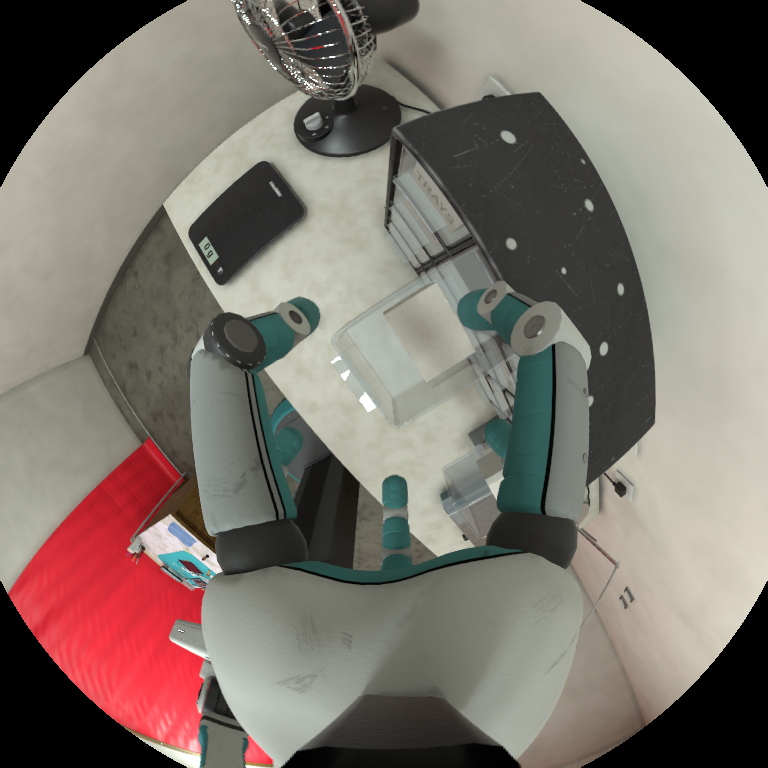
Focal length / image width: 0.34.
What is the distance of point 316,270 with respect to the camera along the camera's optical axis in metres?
0.42

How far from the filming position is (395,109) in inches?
11.55

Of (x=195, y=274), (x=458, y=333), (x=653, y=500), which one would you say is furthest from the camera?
(x=195, y=274)

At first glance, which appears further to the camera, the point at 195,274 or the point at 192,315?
the point at 192,315

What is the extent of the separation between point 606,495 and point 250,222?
127.2 centimetres

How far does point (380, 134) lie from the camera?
1.037ft

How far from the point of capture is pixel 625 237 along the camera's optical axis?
0.14 meters

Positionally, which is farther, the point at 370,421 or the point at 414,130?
the point at 370,421

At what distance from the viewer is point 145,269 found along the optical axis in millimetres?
1096

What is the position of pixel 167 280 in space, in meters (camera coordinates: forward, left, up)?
(1.142, 1.362, 0.651)

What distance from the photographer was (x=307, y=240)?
0.40m

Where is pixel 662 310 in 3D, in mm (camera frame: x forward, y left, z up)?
(202, -392, 103)

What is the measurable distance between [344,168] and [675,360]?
2.094 feet

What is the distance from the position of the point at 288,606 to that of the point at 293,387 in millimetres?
501

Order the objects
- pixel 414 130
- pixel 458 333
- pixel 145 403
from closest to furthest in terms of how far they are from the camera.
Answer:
pixel 414 130 < pixel 458 333 < pixel 145 403

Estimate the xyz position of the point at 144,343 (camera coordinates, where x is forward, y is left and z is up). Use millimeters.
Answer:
(1266, 1691, 286)

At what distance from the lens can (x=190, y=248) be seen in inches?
15.27

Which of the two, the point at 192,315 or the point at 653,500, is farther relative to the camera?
the point at 192,315

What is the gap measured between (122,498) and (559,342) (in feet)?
7.99

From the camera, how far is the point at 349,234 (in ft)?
1.32

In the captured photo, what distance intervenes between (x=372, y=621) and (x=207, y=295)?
164.4 centimetres

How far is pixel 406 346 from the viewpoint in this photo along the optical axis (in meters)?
0.20

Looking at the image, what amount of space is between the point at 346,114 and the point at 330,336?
435mm
